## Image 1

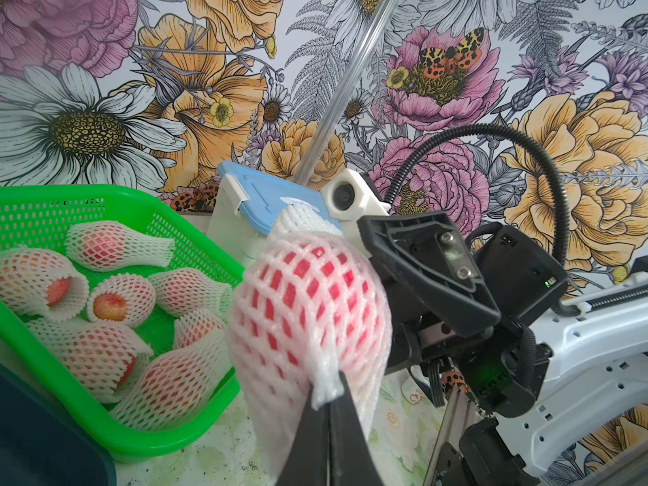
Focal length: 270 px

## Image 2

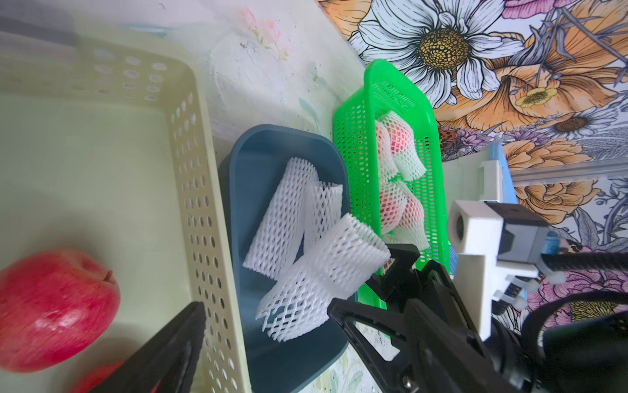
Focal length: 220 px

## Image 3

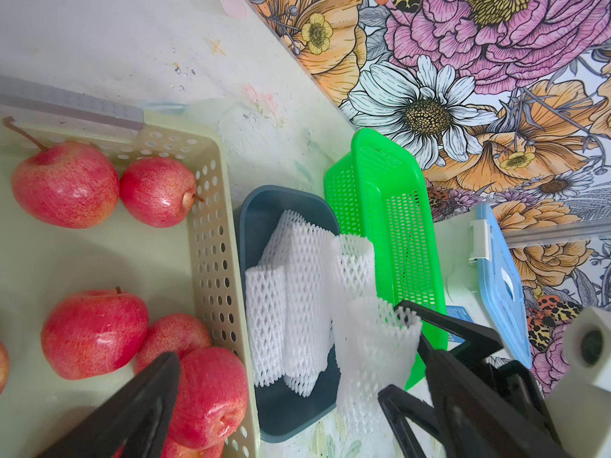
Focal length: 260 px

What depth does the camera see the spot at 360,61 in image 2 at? 47.6 centimeters.
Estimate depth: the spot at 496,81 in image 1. 62.5 centimeters.
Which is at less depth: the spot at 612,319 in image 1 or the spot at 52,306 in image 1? The spot at 612,319 in image 1.
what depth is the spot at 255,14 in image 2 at 30.0 centimeters.
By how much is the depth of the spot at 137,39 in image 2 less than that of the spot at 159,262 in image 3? 12.5 centimeters.
